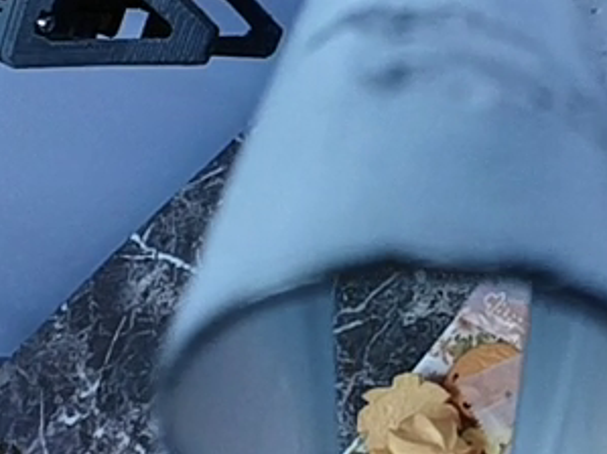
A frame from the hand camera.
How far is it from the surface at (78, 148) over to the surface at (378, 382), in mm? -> Somewhere around 359 millimeters.
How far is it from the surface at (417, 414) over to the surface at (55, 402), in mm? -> Somewhere around 307 millimeters.
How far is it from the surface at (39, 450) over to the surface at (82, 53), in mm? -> Somewhere around 314 millimeters.
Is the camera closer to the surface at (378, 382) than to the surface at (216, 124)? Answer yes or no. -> yes
